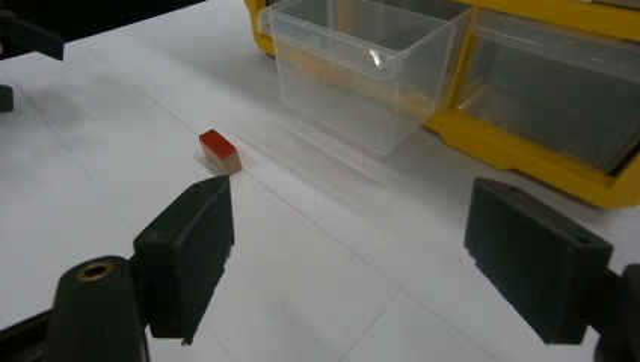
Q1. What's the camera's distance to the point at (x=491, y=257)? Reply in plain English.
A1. Depth: 89 mm.

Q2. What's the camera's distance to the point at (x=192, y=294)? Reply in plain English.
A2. Depth: 72 mm.

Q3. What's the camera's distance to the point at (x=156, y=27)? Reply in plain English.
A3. Depth: 489 mm.

